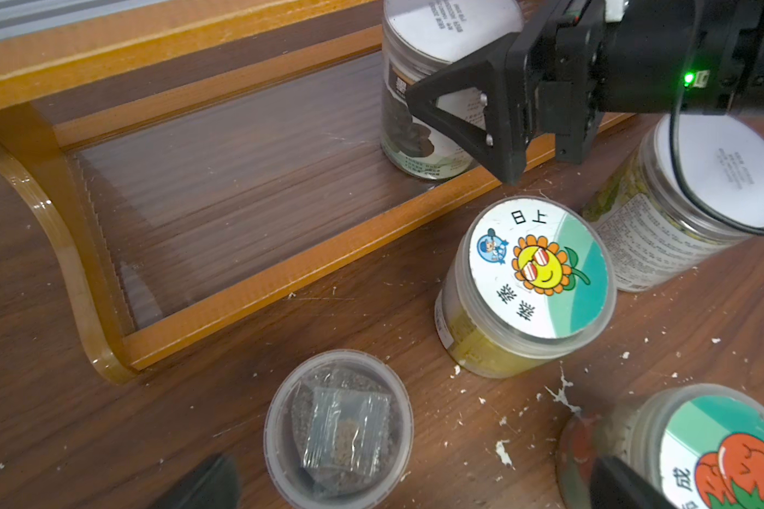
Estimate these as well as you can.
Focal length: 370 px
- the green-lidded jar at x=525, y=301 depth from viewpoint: 187 millimeters
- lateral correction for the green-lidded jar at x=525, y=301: 60 millimeters right
